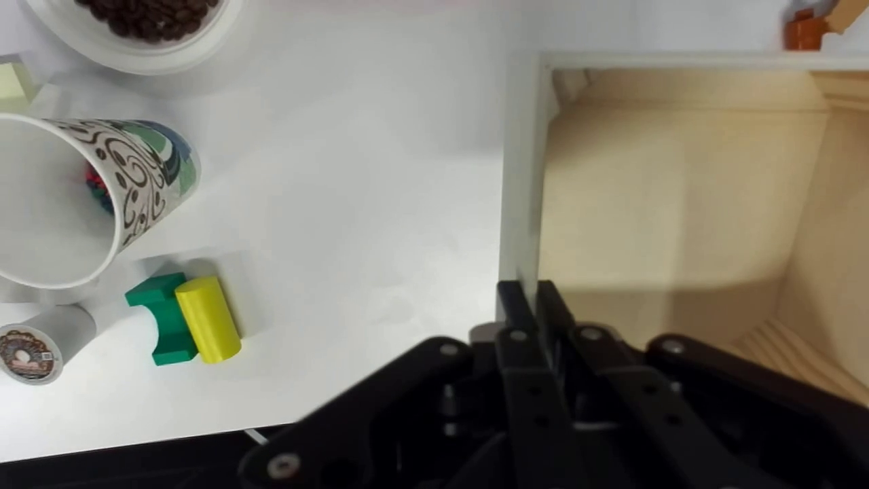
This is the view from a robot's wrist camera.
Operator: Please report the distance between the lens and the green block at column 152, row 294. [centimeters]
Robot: Around 35.5 centimeters.
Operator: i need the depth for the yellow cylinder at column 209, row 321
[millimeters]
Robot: Around 361 millimeters.
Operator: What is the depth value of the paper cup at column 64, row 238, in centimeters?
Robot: Around 29.5 centimeters.
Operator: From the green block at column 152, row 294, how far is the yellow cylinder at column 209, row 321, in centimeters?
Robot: Around 4.3 centimeters.
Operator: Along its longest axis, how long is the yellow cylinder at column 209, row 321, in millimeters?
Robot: Around 64 millimeters.
